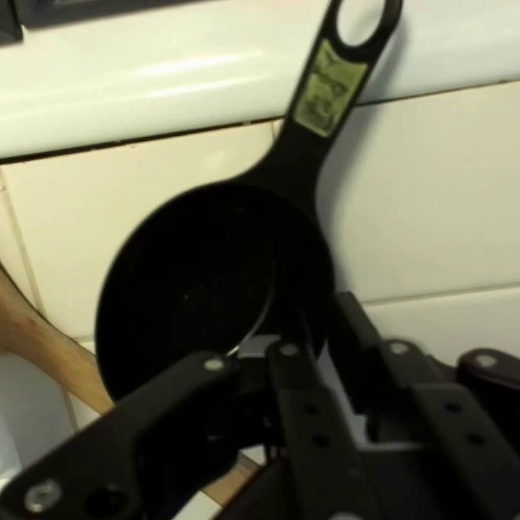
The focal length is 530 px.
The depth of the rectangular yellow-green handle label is 18 cm.
